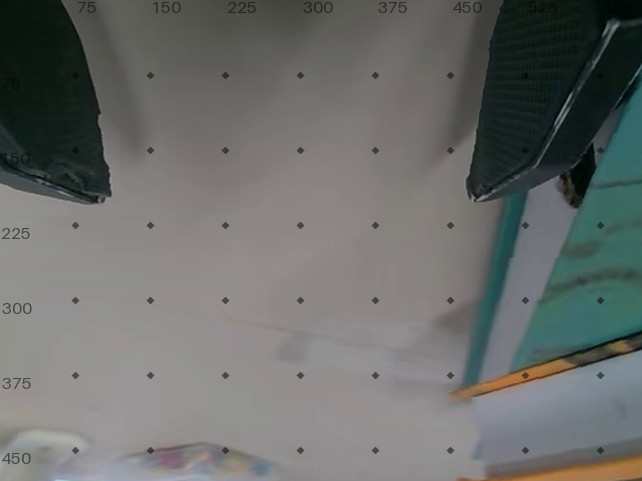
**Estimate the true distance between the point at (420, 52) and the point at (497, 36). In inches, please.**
0.8 inches

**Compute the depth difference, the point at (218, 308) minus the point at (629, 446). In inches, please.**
2.4 inches

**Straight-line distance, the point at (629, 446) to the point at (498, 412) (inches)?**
1.7 inches

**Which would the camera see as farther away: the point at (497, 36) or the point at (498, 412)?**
the point at (498, 412)

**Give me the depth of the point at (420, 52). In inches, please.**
4.0 inches

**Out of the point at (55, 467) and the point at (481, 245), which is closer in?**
the point at (481, 245)

